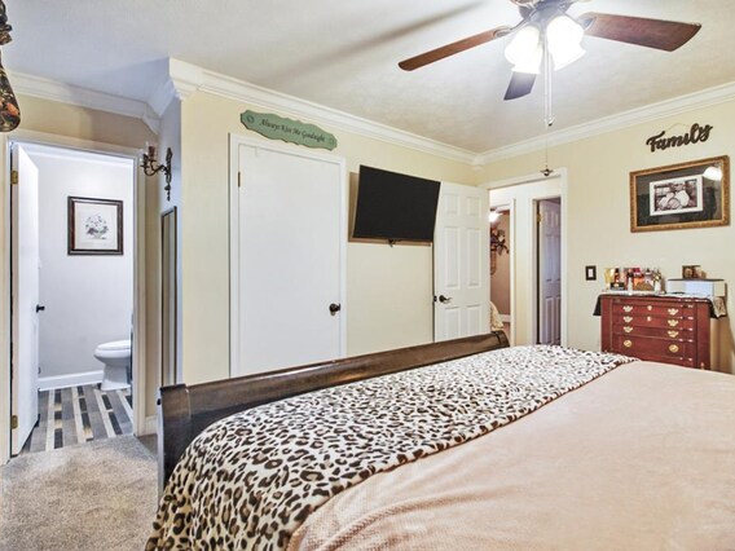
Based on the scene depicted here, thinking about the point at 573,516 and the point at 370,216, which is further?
the point at 370,216

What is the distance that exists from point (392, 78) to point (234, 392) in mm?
2143

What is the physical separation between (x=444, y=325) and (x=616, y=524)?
3.17 meters

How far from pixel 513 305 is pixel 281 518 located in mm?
5197

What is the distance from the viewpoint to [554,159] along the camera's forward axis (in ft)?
12.4

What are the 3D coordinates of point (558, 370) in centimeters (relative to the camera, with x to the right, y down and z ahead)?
(80, 40, 179)

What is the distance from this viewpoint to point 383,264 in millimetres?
3556

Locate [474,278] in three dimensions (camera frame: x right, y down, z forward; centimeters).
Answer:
(106, 3, 417)

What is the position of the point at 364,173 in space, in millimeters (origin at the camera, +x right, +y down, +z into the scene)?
(-30, -796, 3240)

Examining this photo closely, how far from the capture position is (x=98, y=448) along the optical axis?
2.73m

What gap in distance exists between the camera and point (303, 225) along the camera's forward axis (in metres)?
2.98

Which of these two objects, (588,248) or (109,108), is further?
(588,248)

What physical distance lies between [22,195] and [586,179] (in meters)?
4.27

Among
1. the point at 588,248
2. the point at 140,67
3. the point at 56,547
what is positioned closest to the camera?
the point at 56,547

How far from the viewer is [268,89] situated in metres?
2.77

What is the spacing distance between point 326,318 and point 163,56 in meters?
1.96

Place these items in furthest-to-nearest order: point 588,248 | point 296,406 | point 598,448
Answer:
1. point 588,248
2. point 296,406
3. point 598,448

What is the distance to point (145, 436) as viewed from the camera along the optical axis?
9.68 feet

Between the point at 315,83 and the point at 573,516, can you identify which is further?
the point at 315,83

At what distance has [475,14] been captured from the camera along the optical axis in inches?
78.8

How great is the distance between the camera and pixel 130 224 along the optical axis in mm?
4585

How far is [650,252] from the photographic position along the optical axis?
325 centimetres

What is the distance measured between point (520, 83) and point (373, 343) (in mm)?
2165
